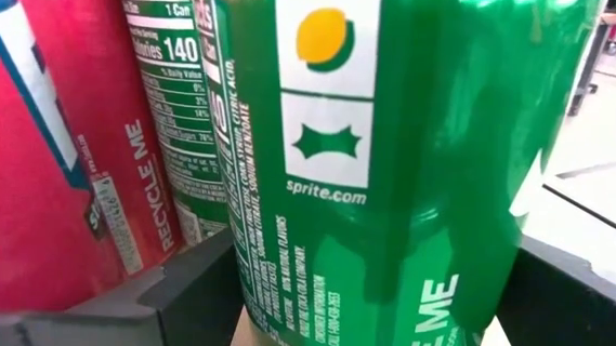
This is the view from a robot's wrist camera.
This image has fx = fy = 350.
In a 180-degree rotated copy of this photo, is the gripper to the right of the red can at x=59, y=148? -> no
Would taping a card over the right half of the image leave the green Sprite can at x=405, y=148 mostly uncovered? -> no
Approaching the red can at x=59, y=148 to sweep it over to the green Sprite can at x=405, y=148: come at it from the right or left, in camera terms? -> left
